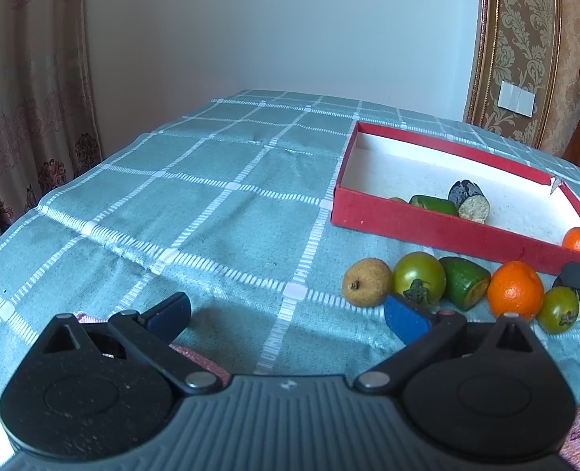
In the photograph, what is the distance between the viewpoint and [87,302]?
6.03 inches

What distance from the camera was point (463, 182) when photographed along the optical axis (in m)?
0.236

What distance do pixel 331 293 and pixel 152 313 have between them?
4.31 inches

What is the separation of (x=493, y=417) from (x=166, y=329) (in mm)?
118

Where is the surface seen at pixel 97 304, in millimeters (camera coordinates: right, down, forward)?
(-120, 44, 153)

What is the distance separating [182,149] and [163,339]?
0.293m

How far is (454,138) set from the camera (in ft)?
1.532

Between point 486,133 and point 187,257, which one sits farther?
point 486,133

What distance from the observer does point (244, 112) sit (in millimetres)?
488

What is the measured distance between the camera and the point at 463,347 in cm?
8.6

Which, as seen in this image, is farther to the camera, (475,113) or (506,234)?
(475,113)

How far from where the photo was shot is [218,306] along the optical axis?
16.6 cm

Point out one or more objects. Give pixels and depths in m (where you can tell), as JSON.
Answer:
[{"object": "green tomato", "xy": [419, 277], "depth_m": 0.156}, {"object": "teal checked cloth", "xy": [202, 209], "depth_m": 0.243}, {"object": "curtain", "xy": [27, 110]}, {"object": "brown pear", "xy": [367, 281], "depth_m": 0.160}]

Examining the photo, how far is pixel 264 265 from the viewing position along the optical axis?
0.196 metres

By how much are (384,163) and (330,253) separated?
0.175 m

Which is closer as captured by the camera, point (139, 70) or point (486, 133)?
point (486, 133)

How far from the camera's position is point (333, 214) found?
0.226 m

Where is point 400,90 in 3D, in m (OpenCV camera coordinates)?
(0.341, -0.440, 0.786)
